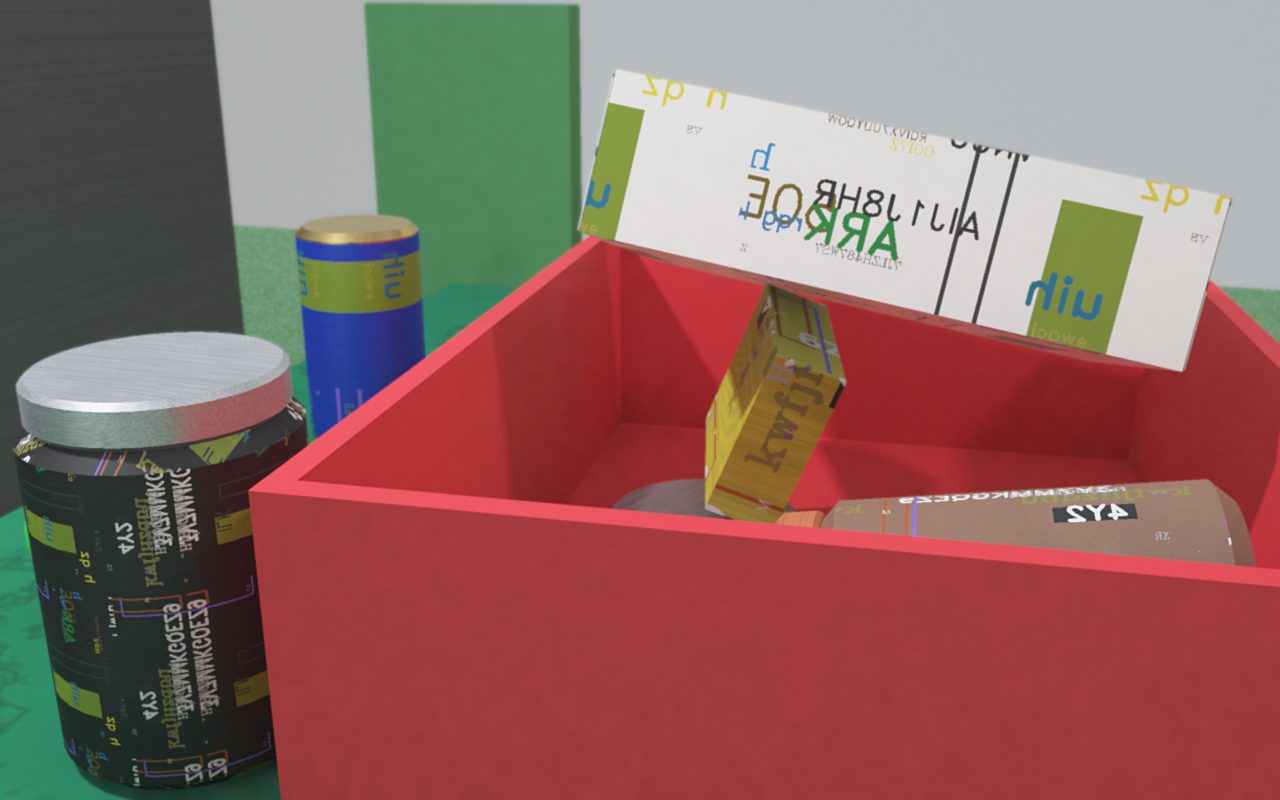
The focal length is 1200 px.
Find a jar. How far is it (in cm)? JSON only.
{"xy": [155, 547], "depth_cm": 35.0}
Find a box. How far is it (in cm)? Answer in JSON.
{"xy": [771, 407], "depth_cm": 45.7}
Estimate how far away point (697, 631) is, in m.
0.293
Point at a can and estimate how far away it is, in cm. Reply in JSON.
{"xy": [358, 309], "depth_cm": 63.8}
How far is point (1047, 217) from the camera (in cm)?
40.3
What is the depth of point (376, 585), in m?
0.309
